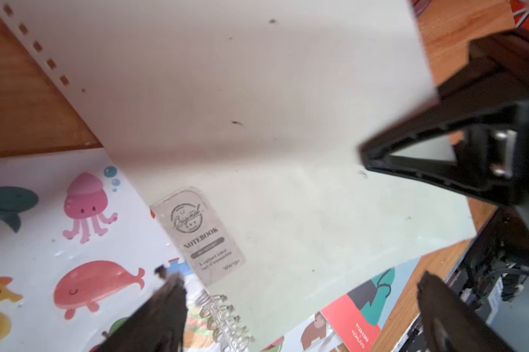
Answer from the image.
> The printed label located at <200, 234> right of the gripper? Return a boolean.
False
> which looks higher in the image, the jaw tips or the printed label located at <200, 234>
The printed label located at <200, 234>
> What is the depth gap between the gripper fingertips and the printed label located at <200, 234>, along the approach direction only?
6.6 centimetres
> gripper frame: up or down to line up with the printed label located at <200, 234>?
Down
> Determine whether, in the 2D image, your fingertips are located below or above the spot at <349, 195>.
Below
